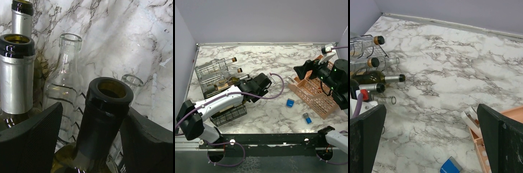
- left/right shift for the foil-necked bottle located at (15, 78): left: 61 mm
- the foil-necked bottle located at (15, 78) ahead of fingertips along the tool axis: 9 mm
